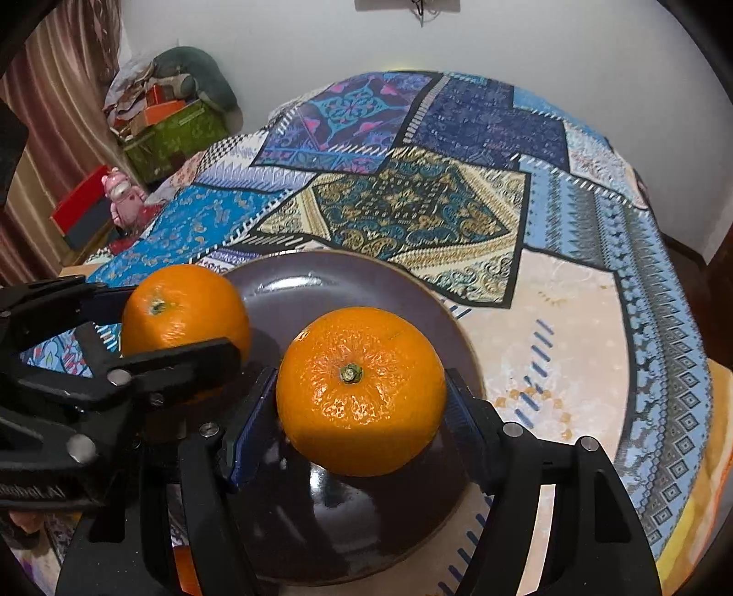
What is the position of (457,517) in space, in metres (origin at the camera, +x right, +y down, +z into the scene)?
(0.048, 0.102, 0.102)

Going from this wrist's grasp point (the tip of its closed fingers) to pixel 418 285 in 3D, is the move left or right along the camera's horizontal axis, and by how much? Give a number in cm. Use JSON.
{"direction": "right", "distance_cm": 3.5}

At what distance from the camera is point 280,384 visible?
98mm

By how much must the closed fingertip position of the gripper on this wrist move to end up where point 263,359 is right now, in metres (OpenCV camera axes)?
(-0.056, -0.004, 0.027)

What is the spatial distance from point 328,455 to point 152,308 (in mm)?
87

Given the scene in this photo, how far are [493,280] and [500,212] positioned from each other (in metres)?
0.081

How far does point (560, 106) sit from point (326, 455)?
4.550 ft

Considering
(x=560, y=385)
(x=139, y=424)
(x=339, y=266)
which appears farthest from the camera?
(x=339, y=266)

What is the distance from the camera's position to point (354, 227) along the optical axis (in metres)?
0.235

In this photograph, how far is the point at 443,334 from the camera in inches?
5.97

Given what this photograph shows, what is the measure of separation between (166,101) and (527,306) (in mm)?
1622

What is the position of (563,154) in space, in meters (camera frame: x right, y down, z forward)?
(0.257, -0.187, 0.248)

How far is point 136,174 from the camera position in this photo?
1101 mm

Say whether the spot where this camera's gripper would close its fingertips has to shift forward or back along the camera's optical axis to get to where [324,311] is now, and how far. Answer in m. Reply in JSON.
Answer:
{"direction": "forward", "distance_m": 0.041}

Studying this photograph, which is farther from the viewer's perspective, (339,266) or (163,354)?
(339,266)

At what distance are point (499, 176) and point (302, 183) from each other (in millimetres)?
224

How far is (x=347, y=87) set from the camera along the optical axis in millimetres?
365

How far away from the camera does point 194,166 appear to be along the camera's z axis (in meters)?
0.758

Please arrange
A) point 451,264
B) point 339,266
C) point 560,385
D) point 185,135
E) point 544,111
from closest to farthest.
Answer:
point 560,385 < point 339,266 < point 451,264 < point 544,111 < point 185,135

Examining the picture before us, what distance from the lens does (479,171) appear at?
0.259 meters

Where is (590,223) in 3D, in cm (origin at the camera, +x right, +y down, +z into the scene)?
(23.0, -8.0, 20.2)

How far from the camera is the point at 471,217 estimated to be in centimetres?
23.1

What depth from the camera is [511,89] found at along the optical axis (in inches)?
13.38

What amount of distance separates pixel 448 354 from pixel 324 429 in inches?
3.41

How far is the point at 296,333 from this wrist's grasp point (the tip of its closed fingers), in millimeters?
55

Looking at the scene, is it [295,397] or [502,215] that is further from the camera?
[502,215]

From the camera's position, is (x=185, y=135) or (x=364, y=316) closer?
(x=364, y=316)
